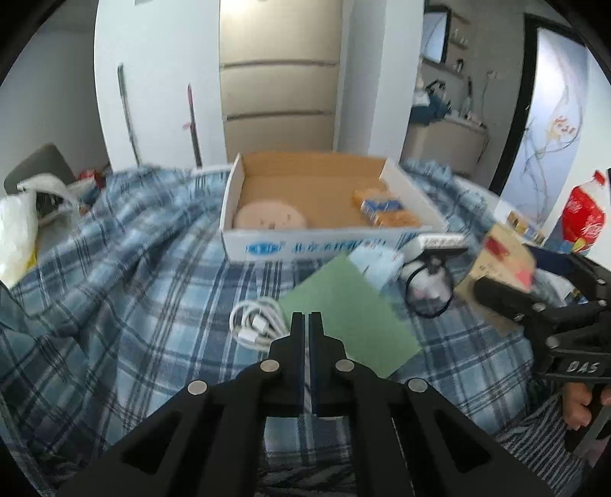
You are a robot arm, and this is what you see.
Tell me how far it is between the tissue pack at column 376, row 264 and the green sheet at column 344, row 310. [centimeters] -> 5.2 cm or so.
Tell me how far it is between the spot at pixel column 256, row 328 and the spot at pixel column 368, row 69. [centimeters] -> 143.4 cm or so.
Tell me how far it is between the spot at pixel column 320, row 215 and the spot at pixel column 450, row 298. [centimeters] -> 17.8 cm or so.
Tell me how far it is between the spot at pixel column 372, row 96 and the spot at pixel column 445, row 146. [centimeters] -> 63.3 cm or so.
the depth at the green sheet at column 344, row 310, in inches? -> Somewhere near 6.4 in.
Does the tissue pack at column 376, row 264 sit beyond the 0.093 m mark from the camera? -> Yes
